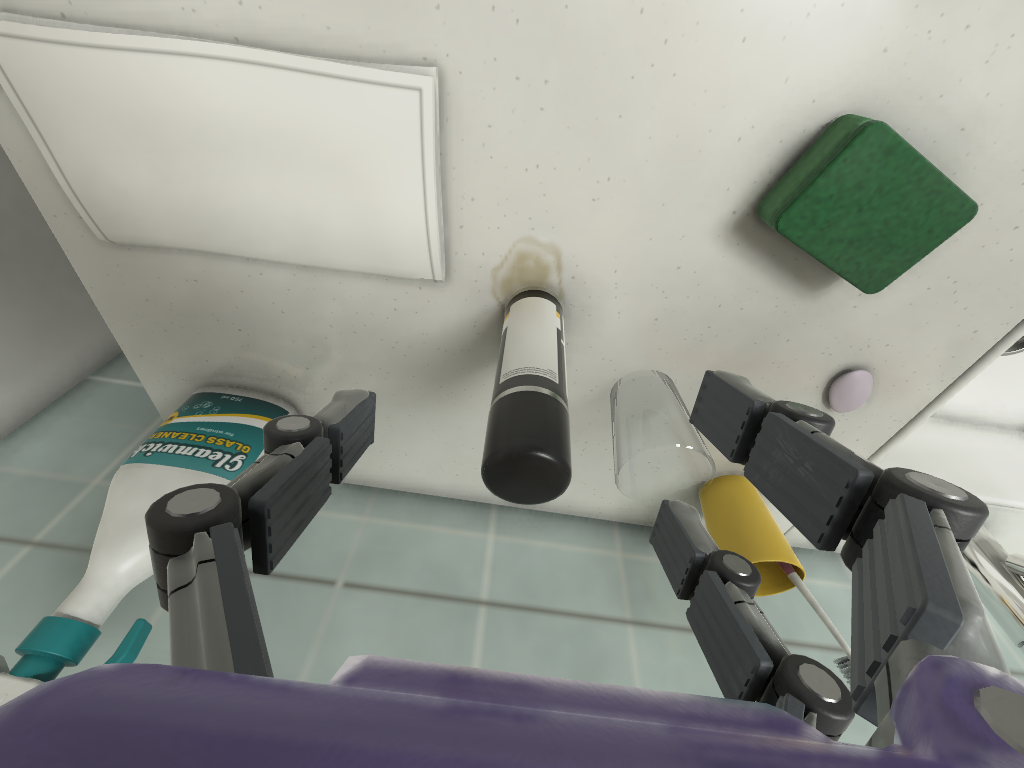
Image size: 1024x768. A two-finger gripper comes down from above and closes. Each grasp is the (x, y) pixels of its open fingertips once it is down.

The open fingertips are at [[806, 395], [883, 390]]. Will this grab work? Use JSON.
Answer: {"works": true}

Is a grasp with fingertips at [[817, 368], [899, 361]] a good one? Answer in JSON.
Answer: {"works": false, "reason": "slips"}

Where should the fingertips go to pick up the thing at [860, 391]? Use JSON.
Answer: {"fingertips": [[813, 393], [881, 384]]}

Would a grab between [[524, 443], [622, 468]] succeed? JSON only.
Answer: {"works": false, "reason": "finger_hits_object"}

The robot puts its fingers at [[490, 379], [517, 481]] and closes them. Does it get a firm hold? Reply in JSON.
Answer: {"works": true}

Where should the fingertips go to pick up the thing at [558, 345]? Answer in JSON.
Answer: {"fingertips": [[468, 430], [587, 437]]}

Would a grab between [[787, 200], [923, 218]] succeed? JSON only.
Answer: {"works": false, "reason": "too_narrow"}

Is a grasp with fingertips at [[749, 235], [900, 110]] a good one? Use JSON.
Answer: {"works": true}

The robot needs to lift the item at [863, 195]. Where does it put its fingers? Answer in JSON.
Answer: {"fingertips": [[789, 263], [925, 135]]}

